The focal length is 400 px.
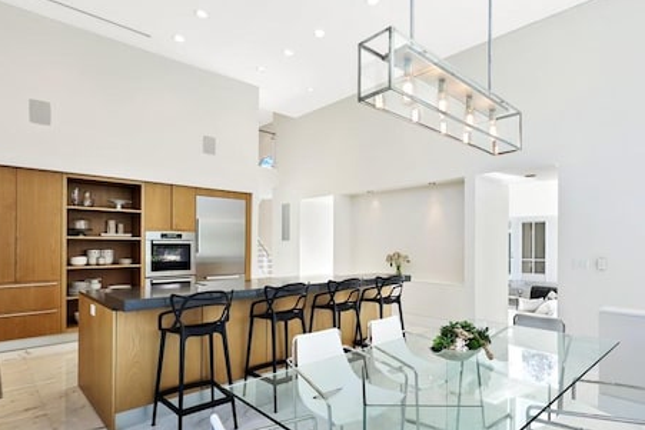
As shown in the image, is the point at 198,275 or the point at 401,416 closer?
the point at 401,416

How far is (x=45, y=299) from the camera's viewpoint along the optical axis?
5080 millimetres

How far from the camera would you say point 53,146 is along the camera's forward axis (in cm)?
525

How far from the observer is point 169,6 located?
486 cm

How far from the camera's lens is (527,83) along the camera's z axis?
16.2 feet

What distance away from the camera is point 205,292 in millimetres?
2958

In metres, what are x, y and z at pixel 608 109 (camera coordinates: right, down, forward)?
(3.15, -1.16, 4.21)

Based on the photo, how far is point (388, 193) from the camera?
24.4ft

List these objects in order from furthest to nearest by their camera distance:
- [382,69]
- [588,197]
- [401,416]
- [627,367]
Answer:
[588,197]
[627,367]
[382,69]
[401,416]

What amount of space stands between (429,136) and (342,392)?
477 centimetres

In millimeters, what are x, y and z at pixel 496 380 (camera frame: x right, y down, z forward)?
(909, 861, 1940)

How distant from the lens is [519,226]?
8670 mm

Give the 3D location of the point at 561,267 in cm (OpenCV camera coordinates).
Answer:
(282, 62, 442)

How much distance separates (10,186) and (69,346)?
6.63 feet

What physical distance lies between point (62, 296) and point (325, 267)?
4652mm

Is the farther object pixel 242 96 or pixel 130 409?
pixel 242 96

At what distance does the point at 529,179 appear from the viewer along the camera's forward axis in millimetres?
5591

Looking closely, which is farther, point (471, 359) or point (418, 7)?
point (418, 7)

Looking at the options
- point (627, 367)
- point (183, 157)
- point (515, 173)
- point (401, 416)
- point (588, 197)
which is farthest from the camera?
point (183, 157)

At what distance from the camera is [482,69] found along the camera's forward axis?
546cm

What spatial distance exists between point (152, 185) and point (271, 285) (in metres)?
3.29

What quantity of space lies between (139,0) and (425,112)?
385 cm

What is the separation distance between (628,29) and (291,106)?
5.52 metres
